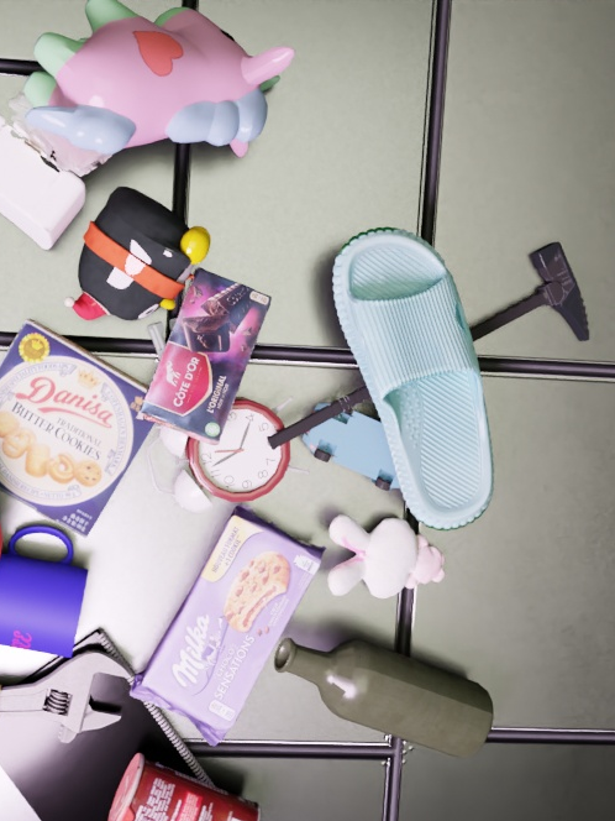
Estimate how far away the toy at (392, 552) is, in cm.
104.3
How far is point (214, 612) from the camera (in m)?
0.998
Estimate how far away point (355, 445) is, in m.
1.023
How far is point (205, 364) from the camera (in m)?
0.983
